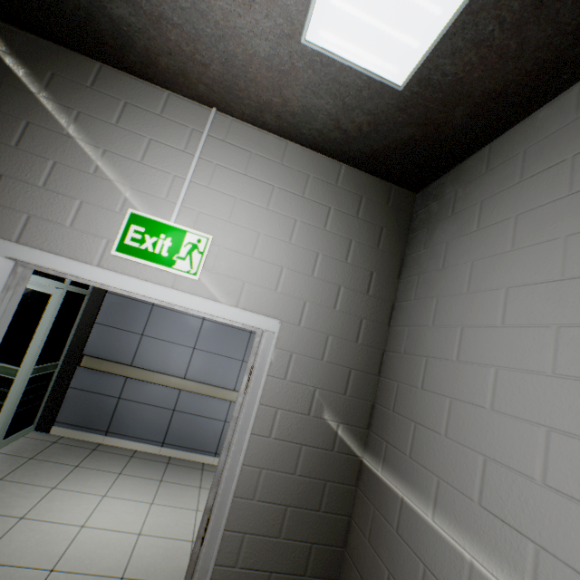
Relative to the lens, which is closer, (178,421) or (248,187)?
(248,187)

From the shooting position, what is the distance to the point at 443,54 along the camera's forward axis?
1205 millimetres

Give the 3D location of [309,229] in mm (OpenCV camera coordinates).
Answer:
(128, -396, 1907)

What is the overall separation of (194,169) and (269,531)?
2.14 meters

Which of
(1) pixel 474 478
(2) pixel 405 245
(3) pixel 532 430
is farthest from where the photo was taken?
(2) pixel 405 245

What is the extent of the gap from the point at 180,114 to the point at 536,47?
1.77m

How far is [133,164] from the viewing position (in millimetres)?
1704

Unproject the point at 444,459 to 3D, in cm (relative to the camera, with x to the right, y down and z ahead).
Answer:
(66, 72, 124)

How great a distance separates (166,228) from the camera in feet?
5.47

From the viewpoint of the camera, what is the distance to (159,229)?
5.44ft

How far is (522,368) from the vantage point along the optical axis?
1043mm

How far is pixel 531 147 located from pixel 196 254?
1724mm

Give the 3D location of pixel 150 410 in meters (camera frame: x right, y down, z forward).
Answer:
(-2.13, 1.85, 4.44)

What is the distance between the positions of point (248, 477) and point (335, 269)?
4.37 ft

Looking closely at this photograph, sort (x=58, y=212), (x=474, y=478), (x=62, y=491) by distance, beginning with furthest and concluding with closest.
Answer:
(x=62, y=491) > (x=58, y=212) > (x=474, y=478)

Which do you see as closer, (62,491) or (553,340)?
(553,340)

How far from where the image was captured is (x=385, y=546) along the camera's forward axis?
1.41 m

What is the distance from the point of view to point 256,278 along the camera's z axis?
178cm

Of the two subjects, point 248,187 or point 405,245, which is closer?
point 248,187

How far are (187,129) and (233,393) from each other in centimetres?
395

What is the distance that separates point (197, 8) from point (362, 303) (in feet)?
5.67

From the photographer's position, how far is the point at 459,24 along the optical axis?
1.09 meters

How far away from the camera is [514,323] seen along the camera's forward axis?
112cm
